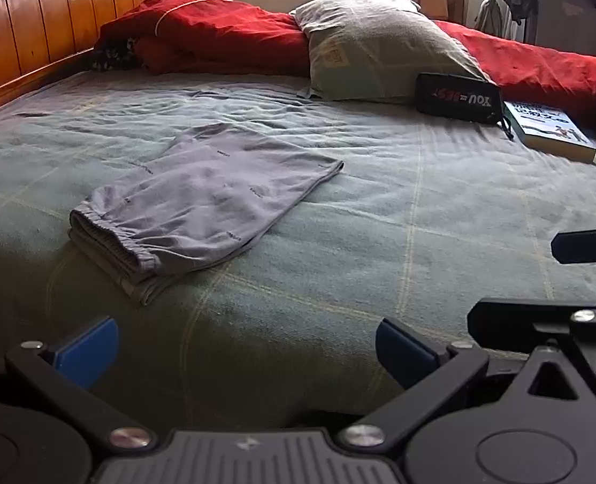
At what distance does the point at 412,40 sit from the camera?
82.1cm

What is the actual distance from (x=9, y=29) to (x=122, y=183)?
81.9 cm

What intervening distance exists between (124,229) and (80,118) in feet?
1.578

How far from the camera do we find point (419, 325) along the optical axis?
31.8 cm

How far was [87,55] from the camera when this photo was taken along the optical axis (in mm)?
1074

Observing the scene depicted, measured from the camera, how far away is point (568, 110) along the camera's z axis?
859 mm

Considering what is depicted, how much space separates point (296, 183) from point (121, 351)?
0.273 metres

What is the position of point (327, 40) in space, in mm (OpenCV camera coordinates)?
(82, -479, 869)

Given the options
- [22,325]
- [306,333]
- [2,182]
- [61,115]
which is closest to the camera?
[306,333]

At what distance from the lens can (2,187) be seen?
0.447 meters

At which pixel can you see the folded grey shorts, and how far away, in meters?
[197,198], 0.421 meters

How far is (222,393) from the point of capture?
316 mm

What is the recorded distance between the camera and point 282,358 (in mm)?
303

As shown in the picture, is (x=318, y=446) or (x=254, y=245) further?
(x=254, y=245)

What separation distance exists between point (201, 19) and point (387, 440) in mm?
1156

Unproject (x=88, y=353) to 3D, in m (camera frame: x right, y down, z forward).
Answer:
(-0.062, 0.034, 0.104)

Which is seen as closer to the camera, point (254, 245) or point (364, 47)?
point (254, 245)

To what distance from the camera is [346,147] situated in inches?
23.77
